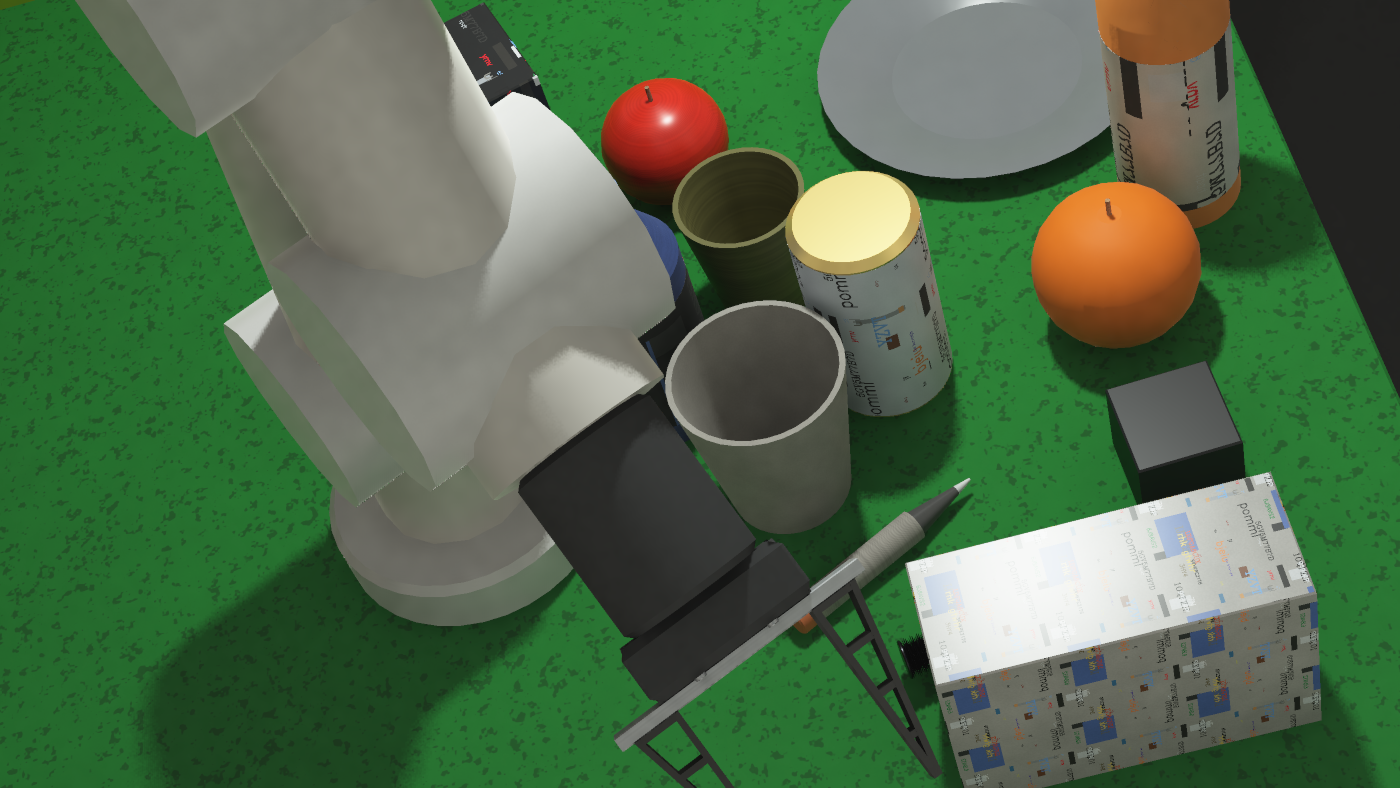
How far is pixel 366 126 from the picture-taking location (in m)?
0.821

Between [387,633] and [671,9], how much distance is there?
1.481 ft

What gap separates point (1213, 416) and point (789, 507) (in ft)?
0.682

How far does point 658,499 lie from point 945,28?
0.578 meters

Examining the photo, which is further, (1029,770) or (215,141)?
(1029,770)

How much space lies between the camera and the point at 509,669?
1.176m

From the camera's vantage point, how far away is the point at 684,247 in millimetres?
1323

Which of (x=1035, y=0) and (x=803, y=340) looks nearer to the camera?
(x=803, y=340)

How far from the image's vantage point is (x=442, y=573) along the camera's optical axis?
117.7 cm

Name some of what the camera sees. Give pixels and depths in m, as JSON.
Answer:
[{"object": "plate", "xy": [964, 82], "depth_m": 1.347}, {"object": "cup", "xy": [742, 213], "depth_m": 1.277}]

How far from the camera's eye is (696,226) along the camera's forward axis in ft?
4.124

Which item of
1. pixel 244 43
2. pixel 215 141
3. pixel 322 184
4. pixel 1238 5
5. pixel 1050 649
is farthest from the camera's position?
pixel 1238 5

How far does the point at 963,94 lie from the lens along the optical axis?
1.342m

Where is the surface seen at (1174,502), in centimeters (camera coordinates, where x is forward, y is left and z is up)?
(102.2, -20.4, -4.7)

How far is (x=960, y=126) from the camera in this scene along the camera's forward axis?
1327mm

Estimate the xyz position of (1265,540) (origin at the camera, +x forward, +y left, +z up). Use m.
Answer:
(1.001, -0.238, -0.062)

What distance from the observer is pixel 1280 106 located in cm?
218.4

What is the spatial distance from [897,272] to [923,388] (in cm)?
9.1
